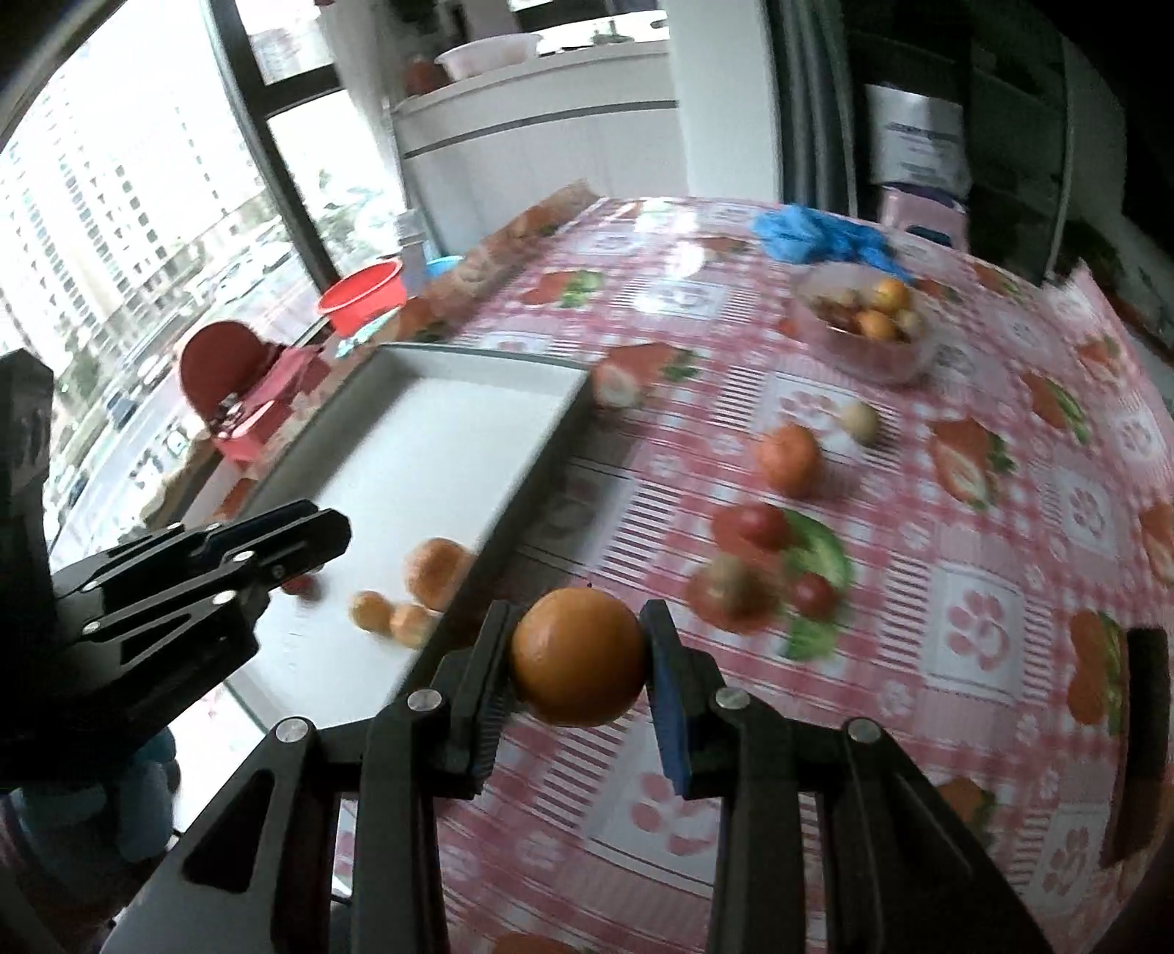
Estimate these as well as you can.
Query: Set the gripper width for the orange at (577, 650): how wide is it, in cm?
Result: 3.0 cm
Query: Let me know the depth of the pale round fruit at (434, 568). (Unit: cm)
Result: 21.5 cm
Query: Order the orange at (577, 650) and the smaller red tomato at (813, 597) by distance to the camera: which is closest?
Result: the orange
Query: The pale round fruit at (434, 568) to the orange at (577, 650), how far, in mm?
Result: 142 mm
